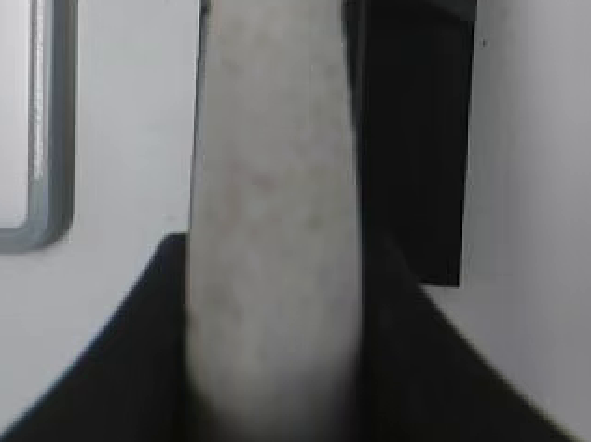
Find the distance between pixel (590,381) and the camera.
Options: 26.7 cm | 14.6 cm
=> 26.7 cm
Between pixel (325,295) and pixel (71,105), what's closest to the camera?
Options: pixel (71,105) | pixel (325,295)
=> pixel (325,295)
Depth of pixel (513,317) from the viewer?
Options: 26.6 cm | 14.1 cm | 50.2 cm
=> 26.6 cm
